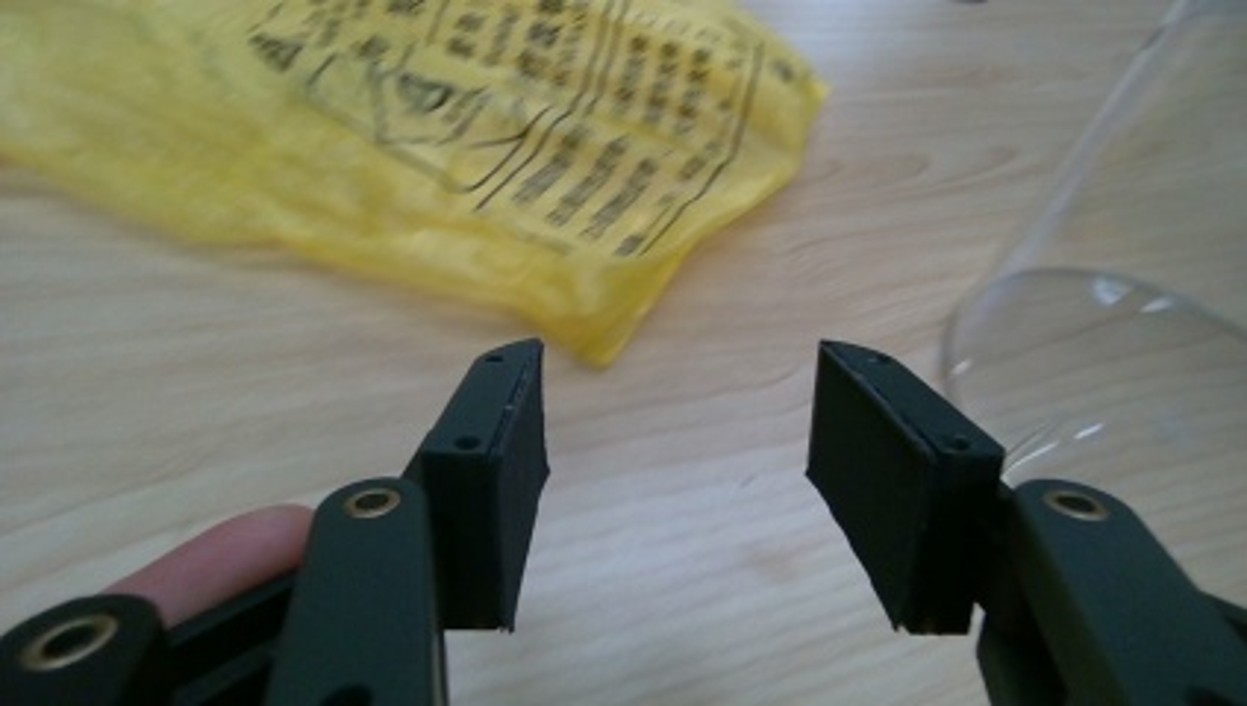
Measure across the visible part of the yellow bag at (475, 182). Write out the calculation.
True size ≈ 23.7 cm
Opposite edges: (63, 182), (783, 182)
Size in the image = 783 − 63 = 720 px
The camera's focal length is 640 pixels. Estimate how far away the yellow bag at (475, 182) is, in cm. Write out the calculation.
Depth = focal length × true size ÷ size in the image = 640 × 23.7 ÷ 720 = 21.1 cm
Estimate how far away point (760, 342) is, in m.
0.197
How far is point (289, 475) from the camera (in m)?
0.152
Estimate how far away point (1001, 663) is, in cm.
6.7
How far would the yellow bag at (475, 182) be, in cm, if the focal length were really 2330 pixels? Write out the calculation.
Depth = focal length × true size ÷ size in the image = 2330 × 23.7 ÷ 720 = 76.7 cm
